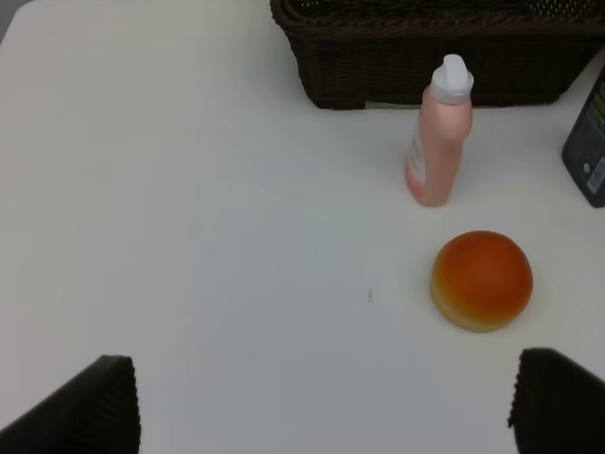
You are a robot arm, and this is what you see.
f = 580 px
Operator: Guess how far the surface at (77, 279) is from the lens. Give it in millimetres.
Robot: 438 millimetres.
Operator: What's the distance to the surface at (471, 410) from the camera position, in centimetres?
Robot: 38.5 centimetres.
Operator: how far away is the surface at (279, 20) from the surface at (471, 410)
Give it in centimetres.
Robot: 30.8 centimetres.
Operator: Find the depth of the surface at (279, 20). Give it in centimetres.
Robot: 43.9 centimetres.
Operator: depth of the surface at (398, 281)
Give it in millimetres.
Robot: 440 millimetres.
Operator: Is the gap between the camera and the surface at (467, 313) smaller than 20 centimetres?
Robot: No.
